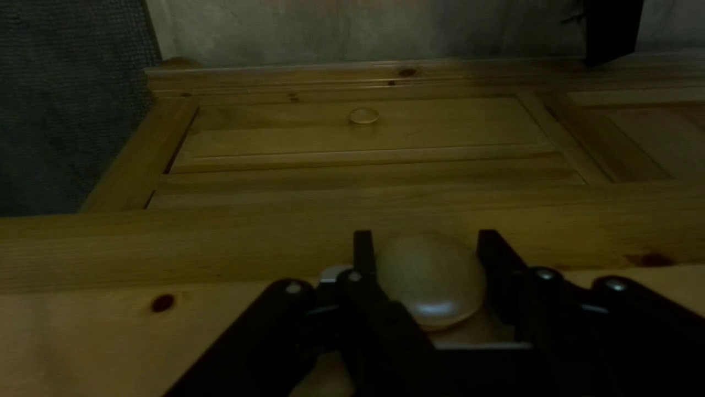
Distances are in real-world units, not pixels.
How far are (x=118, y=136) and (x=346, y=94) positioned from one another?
48.8cm

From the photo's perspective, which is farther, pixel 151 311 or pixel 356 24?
pixel 356 24

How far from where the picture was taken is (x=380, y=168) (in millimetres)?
516

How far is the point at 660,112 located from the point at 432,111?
0.356 metres

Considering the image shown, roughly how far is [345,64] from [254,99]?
171 mm

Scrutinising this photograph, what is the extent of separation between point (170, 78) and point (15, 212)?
0.552 meters

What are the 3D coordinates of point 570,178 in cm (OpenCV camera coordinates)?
(26.7, -2.7, 50.2)

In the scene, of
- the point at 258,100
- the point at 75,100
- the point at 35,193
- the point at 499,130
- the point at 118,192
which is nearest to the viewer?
the point at 118,192

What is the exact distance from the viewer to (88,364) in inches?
6.04

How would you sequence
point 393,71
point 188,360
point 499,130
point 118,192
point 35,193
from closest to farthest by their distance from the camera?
point 188,360 < point 118,192 < point 499,130 < point 393,71 < point 35,193

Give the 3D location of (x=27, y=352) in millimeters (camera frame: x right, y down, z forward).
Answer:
(-128, 59, 159)

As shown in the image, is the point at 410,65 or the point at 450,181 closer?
the point at 450,181

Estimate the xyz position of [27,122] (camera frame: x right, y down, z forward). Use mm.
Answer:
(-635, -152, 785)

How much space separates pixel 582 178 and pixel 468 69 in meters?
0.304

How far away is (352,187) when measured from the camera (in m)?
0.486

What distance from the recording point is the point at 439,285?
16.2 cm

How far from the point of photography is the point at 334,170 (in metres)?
0.514

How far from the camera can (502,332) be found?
0.152 metres

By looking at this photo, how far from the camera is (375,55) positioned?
765 mm

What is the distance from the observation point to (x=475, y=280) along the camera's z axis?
0.538 feet

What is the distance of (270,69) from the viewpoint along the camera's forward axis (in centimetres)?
69.3

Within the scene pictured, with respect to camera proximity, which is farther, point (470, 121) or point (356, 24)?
point (356, 24)

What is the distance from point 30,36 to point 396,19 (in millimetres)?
627
